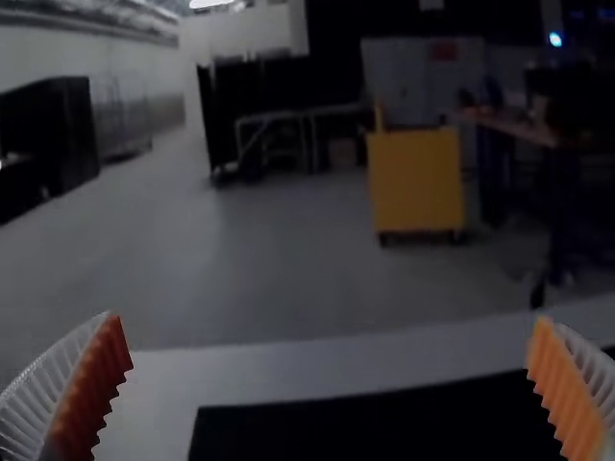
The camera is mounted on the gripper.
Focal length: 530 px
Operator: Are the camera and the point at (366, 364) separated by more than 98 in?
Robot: no
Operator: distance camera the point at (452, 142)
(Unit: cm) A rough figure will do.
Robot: 395 cm
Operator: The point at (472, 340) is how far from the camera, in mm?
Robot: 1055 mm
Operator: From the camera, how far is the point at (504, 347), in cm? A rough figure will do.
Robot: 101 cm
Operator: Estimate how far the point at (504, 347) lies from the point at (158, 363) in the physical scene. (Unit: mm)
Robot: 726 mm
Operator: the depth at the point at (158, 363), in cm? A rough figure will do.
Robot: 105 cm
